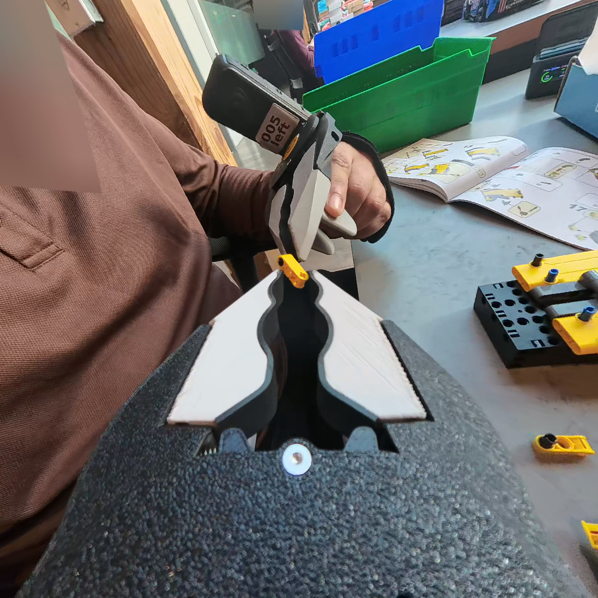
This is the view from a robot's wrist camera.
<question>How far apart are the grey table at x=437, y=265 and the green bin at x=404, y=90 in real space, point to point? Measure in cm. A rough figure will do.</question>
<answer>Approximately 32 centimeters</answer>
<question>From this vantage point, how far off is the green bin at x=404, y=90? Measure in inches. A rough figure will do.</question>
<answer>Approximately 15 inches</answer>
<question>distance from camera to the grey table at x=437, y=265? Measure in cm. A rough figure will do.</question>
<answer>Approximately 25 centimeters</answer>
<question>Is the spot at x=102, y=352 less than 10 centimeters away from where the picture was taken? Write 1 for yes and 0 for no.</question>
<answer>0</answer>
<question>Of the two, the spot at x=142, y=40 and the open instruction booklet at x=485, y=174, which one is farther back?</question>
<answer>The spot at x=142, y=40</answer>
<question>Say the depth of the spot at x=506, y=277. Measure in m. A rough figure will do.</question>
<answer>Approximately 0.21 meters</answer>
